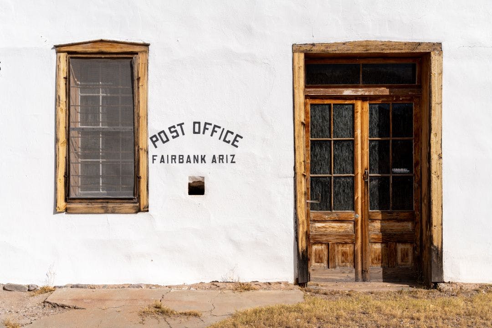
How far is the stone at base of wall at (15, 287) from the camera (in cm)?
523.0
